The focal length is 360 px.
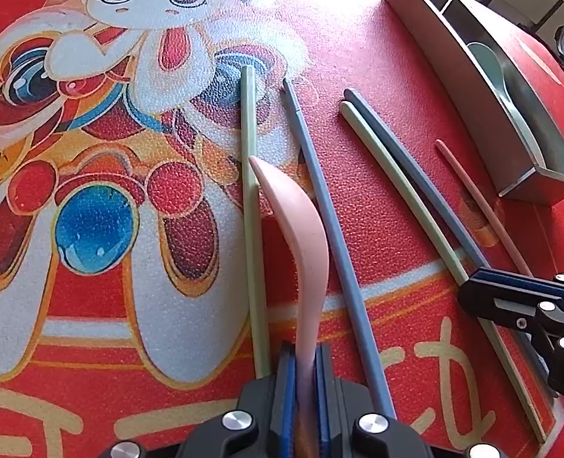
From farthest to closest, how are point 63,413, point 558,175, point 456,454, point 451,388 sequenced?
point 558,175, point 451,388, point 63,413, point 456,454

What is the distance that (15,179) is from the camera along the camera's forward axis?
128 mm

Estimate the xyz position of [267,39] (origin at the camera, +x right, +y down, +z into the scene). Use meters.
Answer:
(-0.011, -0.128, 0.221)

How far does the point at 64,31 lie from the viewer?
0.18 m

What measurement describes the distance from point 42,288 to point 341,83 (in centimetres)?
20.0

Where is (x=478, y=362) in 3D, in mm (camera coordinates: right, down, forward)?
(97, 65, 151)

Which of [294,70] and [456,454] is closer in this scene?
[456,454]

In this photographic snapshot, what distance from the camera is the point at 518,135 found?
0.19m

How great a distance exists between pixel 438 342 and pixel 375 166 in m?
0.10

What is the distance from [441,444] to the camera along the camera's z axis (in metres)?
0.13

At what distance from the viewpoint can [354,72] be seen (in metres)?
0.23

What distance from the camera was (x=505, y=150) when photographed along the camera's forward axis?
20.6 cm

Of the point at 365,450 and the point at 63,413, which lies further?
the point at 63,413

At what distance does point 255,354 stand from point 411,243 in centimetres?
9.6

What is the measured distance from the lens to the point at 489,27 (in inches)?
17.39

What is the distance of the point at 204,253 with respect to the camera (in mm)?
139

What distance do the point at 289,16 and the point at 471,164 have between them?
0.570 feet

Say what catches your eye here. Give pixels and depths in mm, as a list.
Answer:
- pink spoon [299,244]: 120 mm
